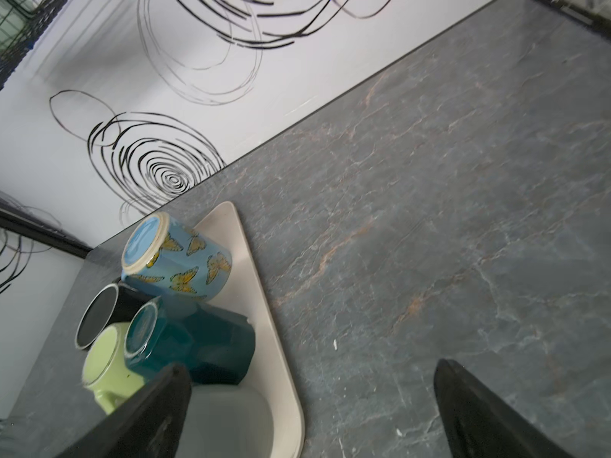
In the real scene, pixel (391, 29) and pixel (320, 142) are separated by 21cm, point to point.
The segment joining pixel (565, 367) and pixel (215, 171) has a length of 64cm.
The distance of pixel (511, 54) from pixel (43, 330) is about 111cm.
